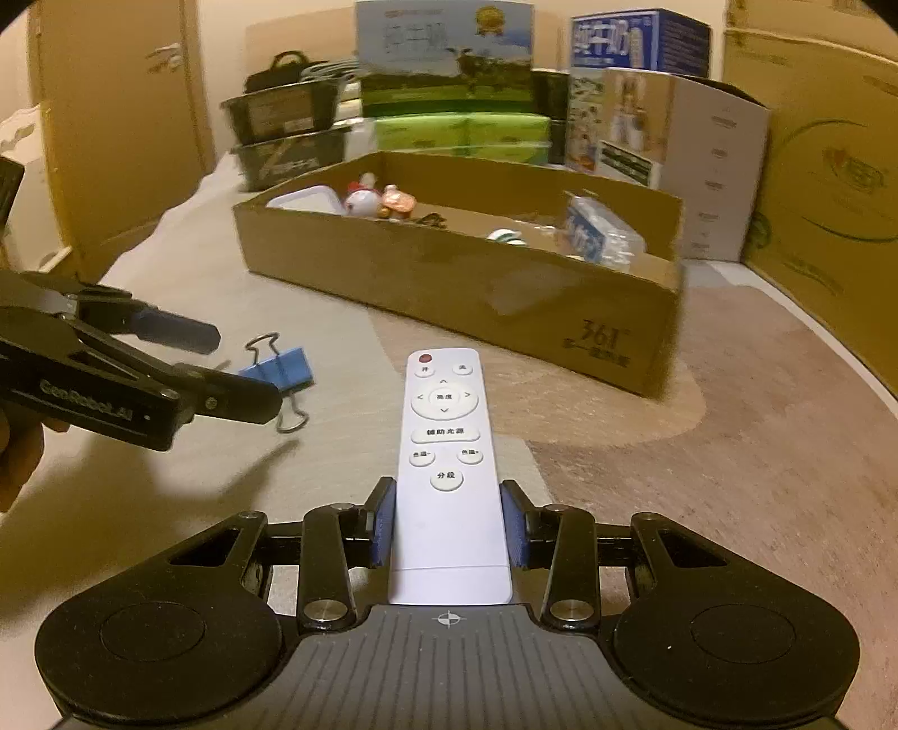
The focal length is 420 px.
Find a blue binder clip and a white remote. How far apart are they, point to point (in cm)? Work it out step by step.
Blue binder clip: pixel (288, 371), depth ≈ 21.7 cm
White remote: pixel (450, 551), depth ≈ 11.6 cm
Offset in the image plane ≈ 10.4 cm
Depth offset = 21.7 - 11.6 = 10.1 cm
Distance = sqrt(offset in the image plane^2 + depth offset^2) = sqrt(10.4^2 + 10.1^2) = 14.5 cm
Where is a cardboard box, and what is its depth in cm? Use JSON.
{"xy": [594, 320], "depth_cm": 20.3}
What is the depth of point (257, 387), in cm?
16.0
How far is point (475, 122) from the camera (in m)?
0.518
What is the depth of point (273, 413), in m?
0.168
